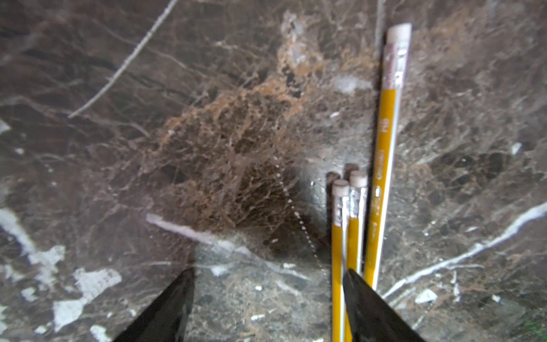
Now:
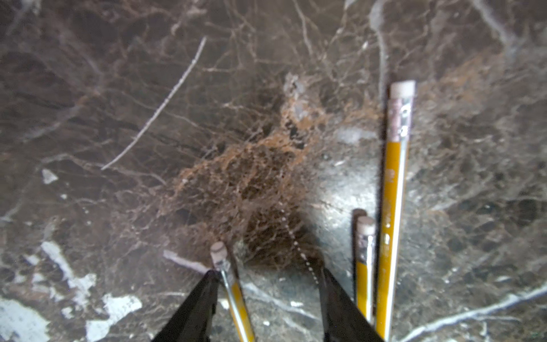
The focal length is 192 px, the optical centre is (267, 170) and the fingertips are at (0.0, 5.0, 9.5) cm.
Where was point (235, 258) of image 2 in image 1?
[227, 220]
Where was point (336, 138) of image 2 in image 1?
[332, 86]
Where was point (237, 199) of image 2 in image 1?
[229, 154]
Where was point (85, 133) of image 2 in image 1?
[46, 70]
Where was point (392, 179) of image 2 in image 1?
[386, 129]
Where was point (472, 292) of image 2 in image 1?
[446, 243]
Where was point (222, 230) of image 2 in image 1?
[212, 189]
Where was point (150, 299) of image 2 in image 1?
[131, 271]
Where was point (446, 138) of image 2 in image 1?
[433, 90]
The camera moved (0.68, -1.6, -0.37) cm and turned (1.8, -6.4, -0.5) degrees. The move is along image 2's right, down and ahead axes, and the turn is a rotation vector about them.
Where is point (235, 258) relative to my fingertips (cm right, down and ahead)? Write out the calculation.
In image 1: (227, 220)
Lens distortion: small
Corrected for the turn = (227, 220) rotated by (-1.8, 6.4, 0.5) degrees = (248, 225)
Parallax in y = 225 - 258 = -33 px
Pixels from centre = 225 - 170 = 55 px
Depth = (focal length * move down - pixels from centre * move ahead) / parallax = (192 * (-1.6) - 55 * (-0.37)) / (-33) = (-307.2 - (-20.35)) / (-33) = -286.85 / (-33) = 8.7 cm
Right of the camera: about -1.4 cm
Down from the camera: about 3.7 cm
Offset = (right, down, depth) - fingertips = (-1.4, 3.7, 8.7) - (0.0, 5.0, 9.5) = (-1.4, -1.3, -0.8) cm
Between the fingers? maybe
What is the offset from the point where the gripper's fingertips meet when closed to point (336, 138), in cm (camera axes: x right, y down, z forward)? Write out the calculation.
In image 1: (332, 86)
Lens distortion: small
Corrected for the turn = (332, 86) rotated by (-1.8, 6.4, 0.5) degrees = (357, 90)
Parallax in y = 90 - 138 = -48 px
Pixels from centre = 90 - 170 = -80 px
Depth = (focal length * move down - pixels from centre * move ahead) / parallax = (192 * (-1.6) - (-80) * (-0.37)) / (-48) = (-307.2 - 29.6) / (-48) = -336.8 / (-48) = 7.0 cm
Right of the camera = (x - centre x) * depth / focal length = (336 - 267) * 7.0 / 192 = 2.5 cm
Down from the camera = (y - centre y) * depth / focal length = (138 - 170) * 7.0 / 192 = -1.2 cm
Offset = (right, down, depth) - fingertips = (2.5, -1.2, 7.0) - (0.0, 5.0, 9.5) = (2.5, -6.2, -2.5) cm
Between the fingers? no
